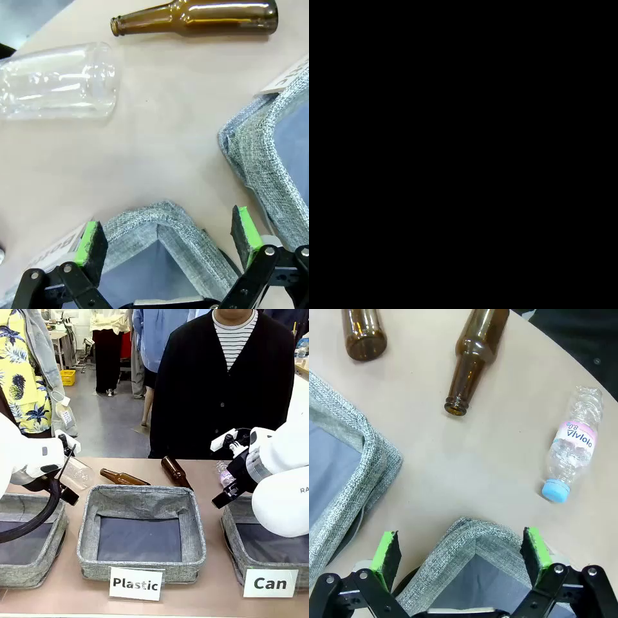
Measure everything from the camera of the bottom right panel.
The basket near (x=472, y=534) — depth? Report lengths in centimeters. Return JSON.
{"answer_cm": 17.8}

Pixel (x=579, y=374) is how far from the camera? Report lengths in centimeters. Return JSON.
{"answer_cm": 34.1}

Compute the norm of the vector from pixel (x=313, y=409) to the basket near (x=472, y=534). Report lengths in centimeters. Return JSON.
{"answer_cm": 18.2}

